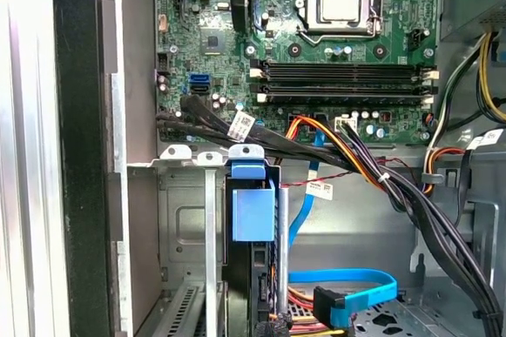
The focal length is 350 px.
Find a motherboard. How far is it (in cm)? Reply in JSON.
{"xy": [336, 56], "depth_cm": 29.8}
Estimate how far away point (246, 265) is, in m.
0.18
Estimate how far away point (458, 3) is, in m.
0.28
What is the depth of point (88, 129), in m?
0.15
